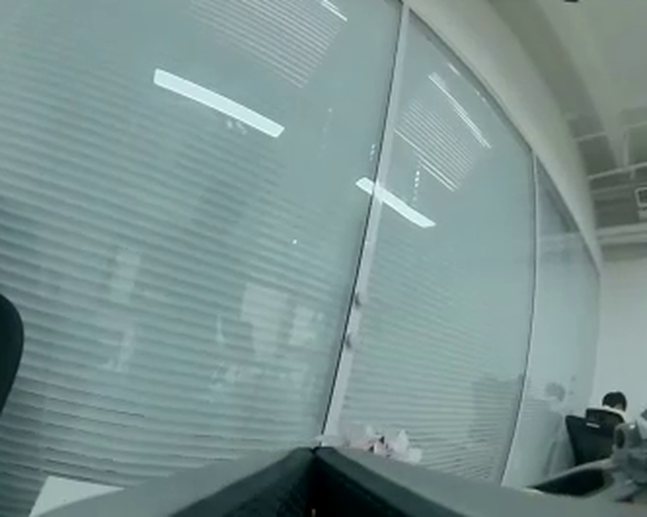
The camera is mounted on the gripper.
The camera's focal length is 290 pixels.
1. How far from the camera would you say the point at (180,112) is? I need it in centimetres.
52.0 cm
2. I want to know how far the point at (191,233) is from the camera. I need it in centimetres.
50.3 cm
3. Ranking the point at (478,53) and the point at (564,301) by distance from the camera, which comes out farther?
the point at (564,301)
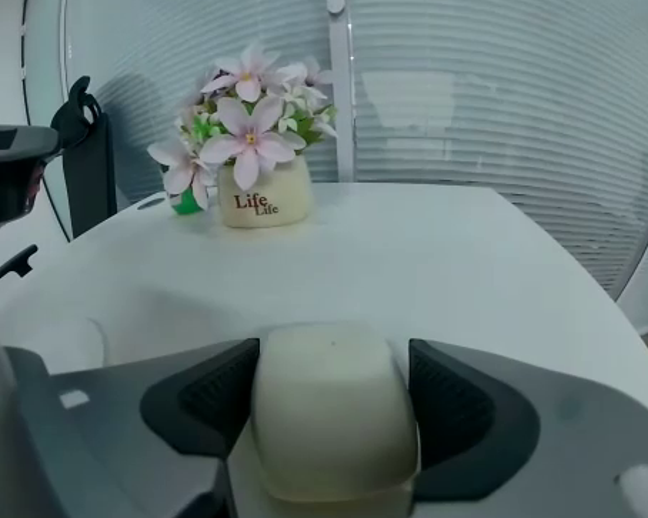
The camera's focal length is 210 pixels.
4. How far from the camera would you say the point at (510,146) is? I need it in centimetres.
31.0 cm
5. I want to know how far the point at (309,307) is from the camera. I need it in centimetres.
14.2 cm
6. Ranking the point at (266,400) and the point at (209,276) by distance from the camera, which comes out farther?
the point at (209,276)
